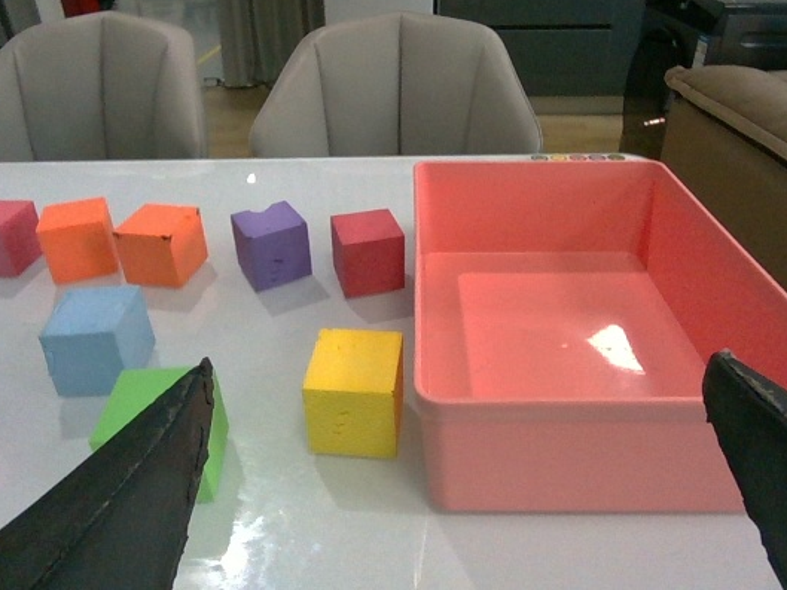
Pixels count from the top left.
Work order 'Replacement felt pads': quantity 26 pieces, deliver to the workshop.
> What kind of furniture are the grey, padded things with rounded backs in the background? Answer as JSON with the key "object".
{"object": "chairs"}
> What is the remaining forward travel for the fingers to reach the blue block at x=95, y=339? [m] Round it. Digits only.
0.26
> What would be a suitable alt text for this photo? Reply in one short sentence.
Colorful blocks sit beside an empty pink bin on a pale table.
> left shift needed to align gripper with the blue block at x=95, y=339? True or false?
True
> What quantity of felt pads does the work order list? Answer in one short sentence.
The work order lists 26 pieces.
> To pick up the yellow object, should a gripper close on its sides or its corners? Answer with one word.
Sides
